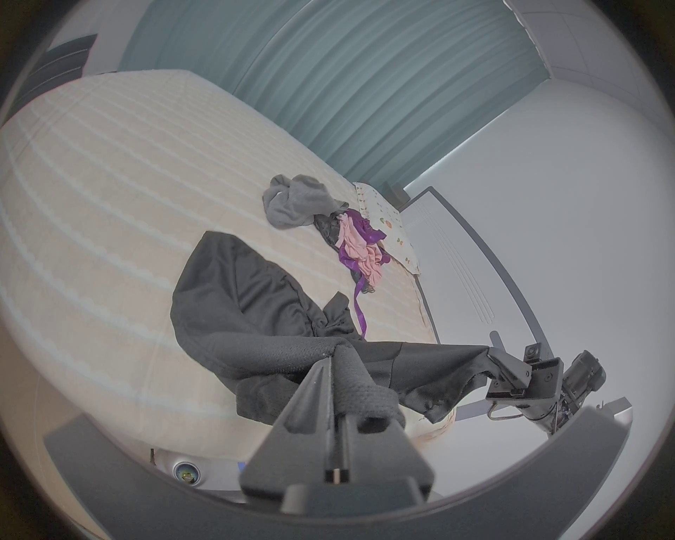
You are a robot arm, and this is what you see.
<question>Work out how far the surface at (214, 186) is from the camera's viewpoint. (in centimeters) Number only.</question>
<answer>35.8</answer>
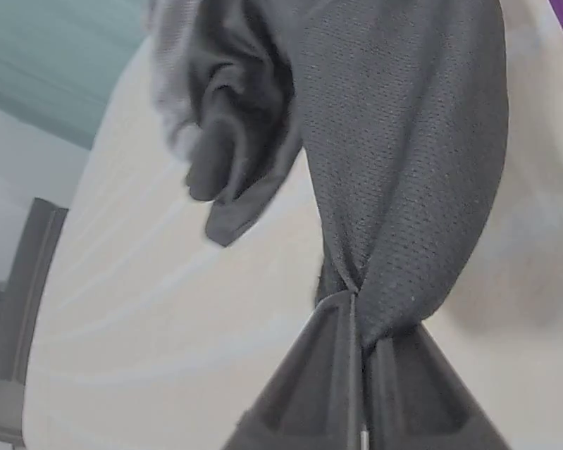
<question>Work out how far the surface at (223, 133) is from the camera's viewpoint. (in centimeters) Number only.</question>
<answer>24.6</answer>
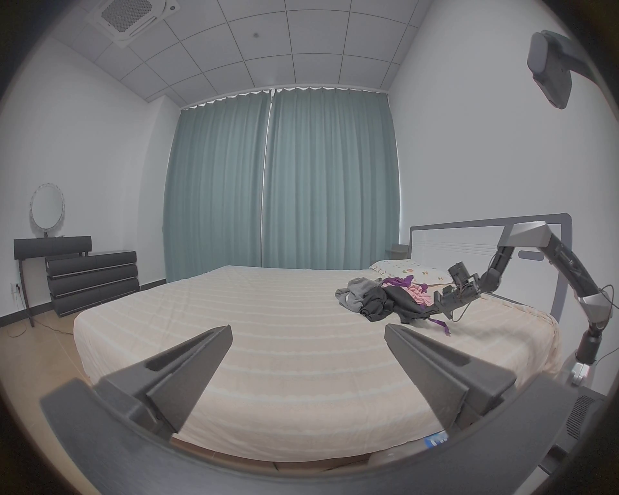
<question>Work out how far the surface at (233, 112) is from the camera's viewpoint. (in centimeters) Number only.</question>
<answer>188.7</answer>
